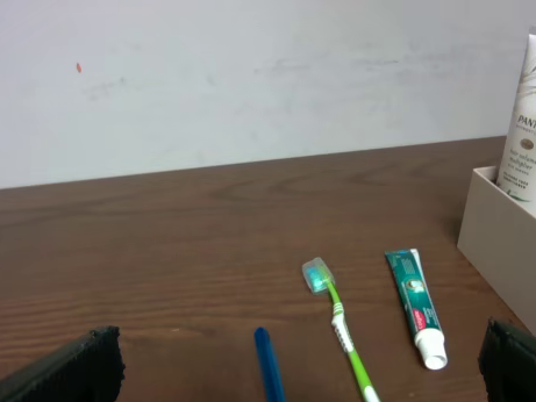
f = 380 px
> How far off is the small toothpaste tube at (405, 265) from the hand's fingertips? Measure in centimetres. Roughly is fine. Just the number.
28
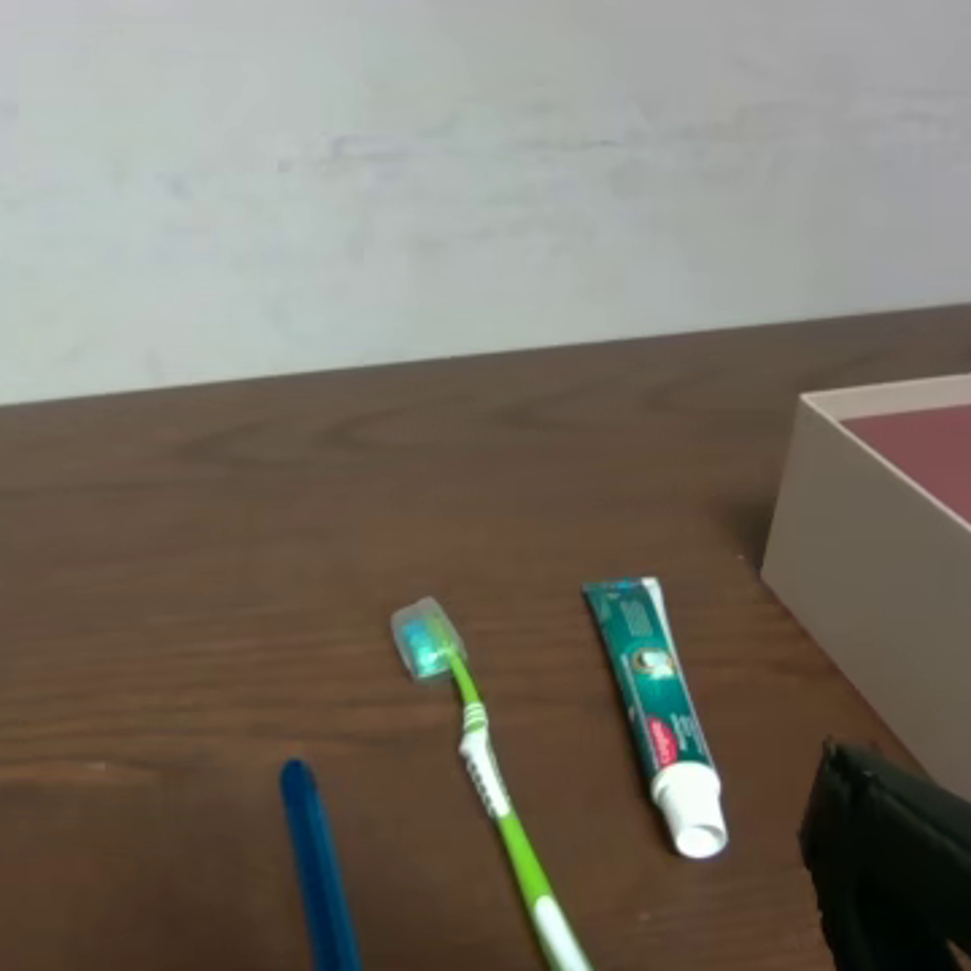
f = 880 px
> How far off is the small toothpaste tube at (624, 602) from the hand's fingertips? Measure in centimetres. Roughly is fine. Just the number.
29
